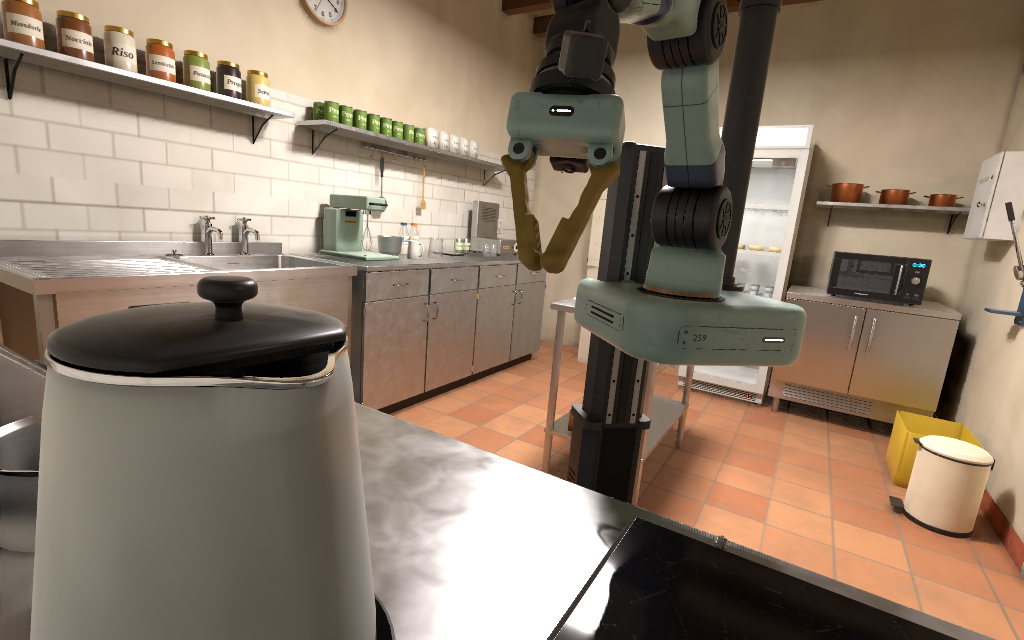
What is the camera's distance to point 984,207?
2.736m

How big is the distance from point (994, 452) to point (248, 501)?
332.6 centimetres

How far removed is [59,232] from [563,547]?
7.972ft

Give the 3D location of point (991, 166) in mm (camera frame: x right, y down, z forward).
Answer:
(2674, -856, 2759)

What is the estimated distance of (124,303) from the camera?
1.646m

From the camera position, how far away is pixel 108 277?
5.222ft

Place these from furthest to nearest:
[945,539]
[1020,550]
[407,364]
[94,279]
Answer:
[407,364] > [945,539] > [1020,550] > [94,279]

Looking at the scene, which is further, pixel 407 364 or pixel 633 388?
pixel 407 364

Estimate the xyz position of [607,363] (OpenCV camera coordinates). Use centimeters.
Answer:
(15.8, 7.2, 81.8)

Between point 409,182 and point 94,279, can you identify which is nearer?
point 94,279

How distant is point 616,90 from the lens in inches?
155.23

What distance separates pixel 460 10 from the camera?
11.972 ft

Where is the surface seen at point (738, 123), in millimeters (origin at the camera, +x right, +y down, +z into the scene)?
(348, -302, 760)

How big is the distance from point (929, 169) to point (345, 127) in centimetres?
383.3

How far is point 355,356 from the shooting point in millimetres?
2614

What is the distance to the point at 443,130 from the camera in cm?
371.5

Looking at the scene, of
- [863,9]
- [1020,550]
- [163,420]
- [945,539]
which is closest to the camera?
[163,420]

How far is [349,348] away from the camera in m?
2.523

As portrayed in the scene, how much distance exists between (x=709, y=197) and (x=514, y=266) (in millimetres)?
3130

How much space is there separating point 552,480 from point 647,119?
385.9cm

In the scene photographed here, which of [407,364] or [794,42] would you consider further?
[794,42]

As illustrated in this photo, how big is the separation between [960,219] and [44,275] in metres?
4.864

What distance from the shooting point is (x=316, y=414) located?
21.0cm
